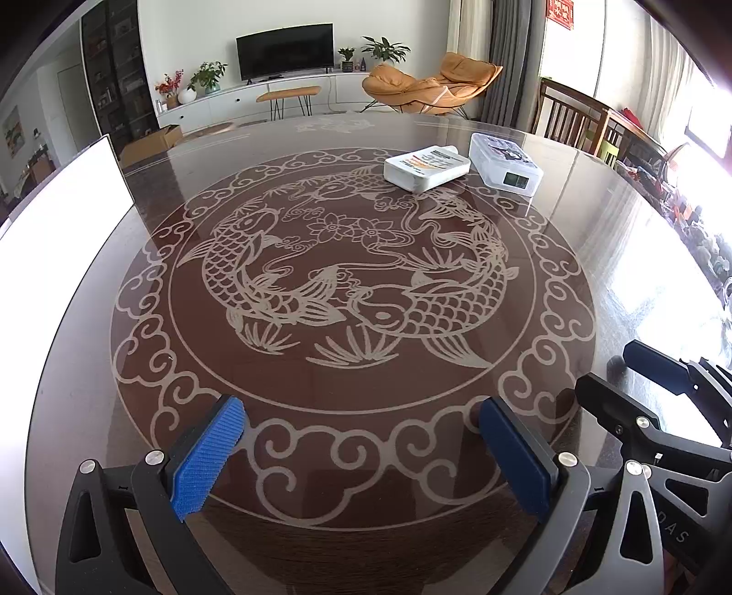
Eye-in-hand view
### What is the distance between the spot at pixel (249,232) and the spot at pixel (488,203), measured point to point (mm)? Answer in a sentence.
The spot at pixel (249,232) and the spot at pixel (488,203) sit about 200 mm from each other.

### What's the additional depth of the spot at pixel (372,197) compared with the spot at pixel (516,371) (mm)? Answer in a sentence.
Along the optical axis, the spot at pixel (372,197) lies beyond the spot at pixel (516,371) by 88 mm.

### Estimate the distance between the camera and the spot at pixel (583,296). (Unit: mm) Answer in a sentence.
The picture puts the spot at pixel (583,296) at a depth of 154 mm.

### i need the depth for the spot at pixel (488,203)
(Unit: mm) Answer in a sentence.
The range from the camera to the spot at pixel (488,203) is 215 mm.

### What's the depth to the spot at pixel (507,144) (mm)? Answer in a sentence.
Looking through the camera, the spot at pixel (507,144) is about 241 mm away.

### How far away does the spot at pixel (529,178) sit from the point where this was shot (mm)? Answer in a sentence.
The camera is separated from the spot at pixel (529,178) by 214 mm.

